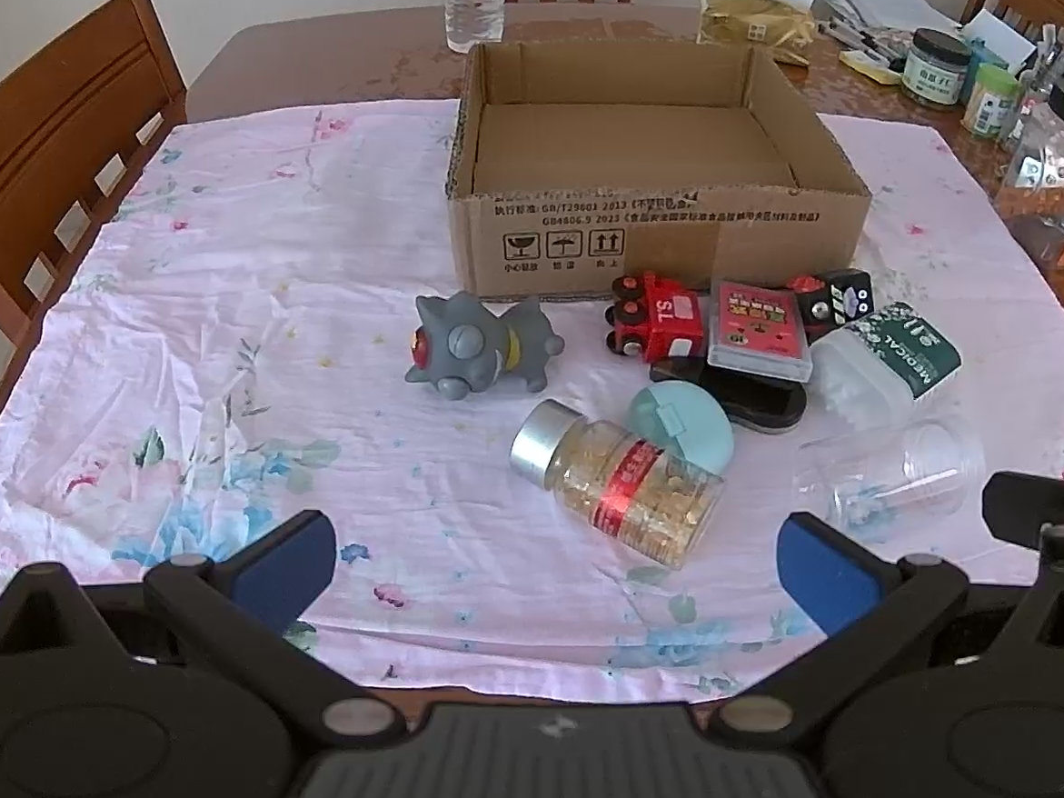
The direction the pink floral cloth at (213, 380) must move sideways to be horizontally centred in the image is right.
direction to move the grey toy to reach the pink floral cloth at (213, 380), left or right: left
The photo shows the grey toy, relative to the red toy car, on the left.
